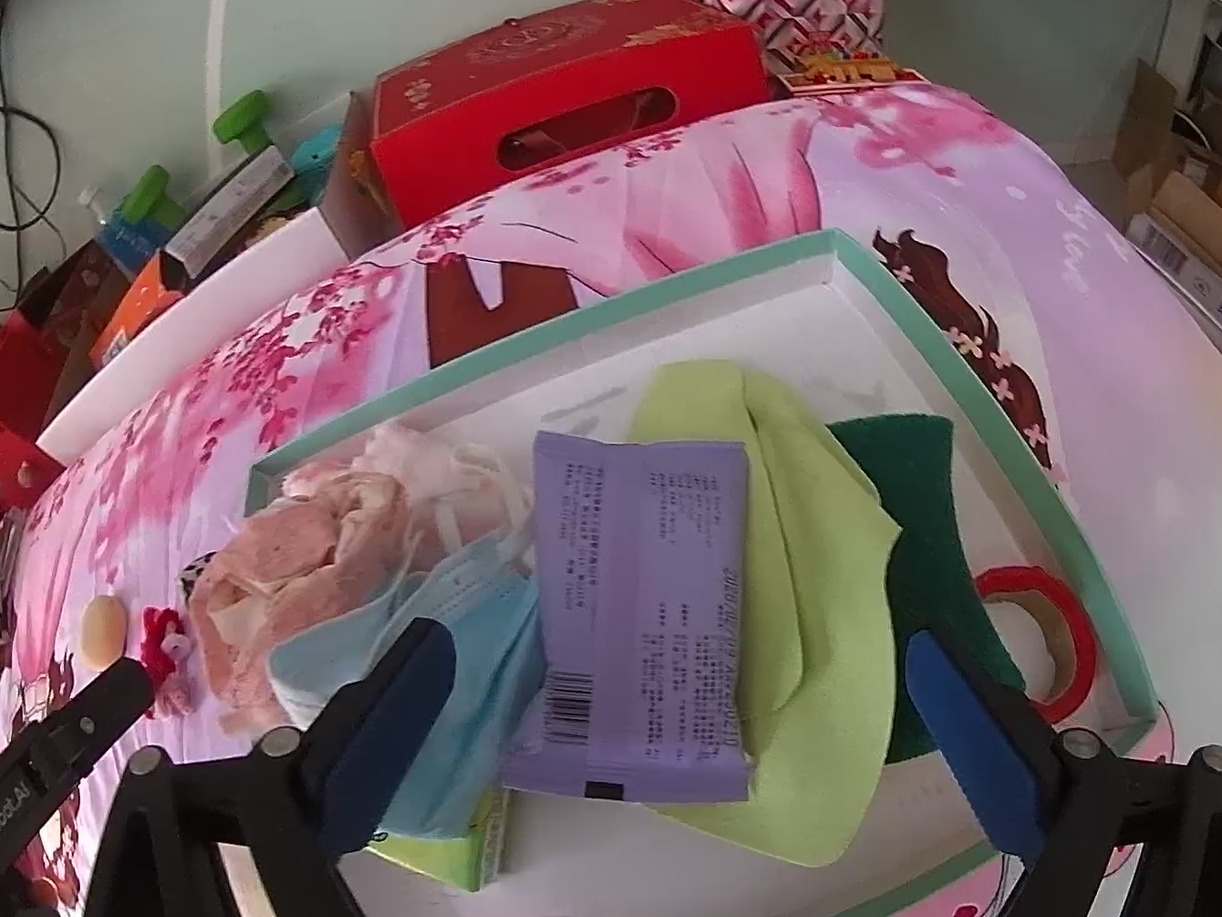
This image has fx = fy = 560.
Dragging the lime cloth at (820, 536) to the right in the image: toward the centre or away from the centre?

away from the centre

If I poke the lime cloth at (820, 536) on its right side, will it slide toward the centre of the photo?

yes

